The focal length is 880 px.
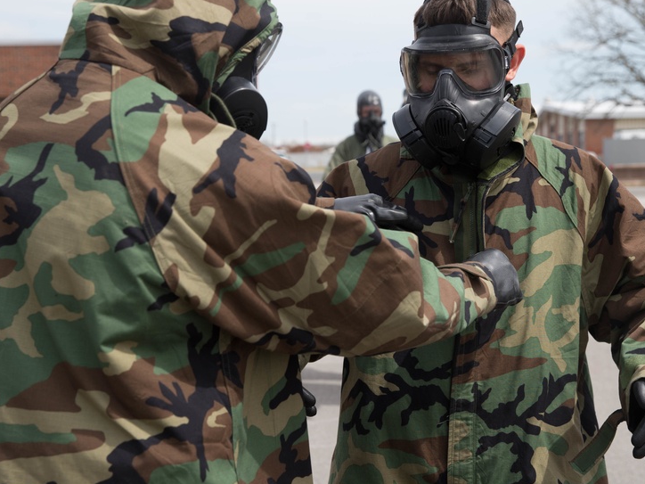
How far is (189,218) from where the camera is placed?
1679 millimetres

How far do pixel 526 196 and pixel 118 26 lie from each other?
123 centimetres

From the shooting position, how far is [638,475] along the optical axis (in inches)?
195

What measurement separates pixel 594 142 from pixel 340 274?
60.4 m

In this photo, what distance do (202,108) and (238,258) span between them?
37 centimetres

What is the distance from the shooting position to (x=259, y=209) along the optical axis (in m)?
1.70

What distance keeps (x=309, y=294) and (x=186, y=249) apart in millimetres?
261

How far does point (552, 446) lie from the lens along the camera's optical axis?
2370 millimetres

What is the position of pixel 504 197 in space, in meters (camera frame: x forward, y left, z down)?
(2.45, -0.51, -0.13)

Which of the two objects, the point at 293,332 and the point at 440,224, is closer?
the point at 293,332

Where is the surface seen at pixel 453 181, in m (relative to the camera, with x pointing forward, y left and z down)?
(2.55, -0.38, -0.18)

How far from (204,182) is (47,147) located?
312mm

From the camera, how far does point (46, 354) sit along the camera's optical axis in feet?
5.62

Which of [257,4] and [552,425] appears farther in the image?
[552,425]

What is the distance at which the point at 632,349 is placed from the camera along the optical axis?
2.35 m

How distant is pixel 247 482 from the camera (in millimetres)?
1849

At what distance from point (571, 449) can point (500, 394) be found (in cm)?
25

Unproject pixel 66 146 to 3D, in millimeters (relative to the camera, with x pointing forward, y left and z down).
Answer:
(1704, 489, -182)

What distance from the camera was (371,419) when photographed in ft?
8.16

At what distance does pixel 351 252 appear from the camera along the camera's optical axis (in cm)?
177

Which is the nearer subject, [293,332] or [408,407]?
[293,332]
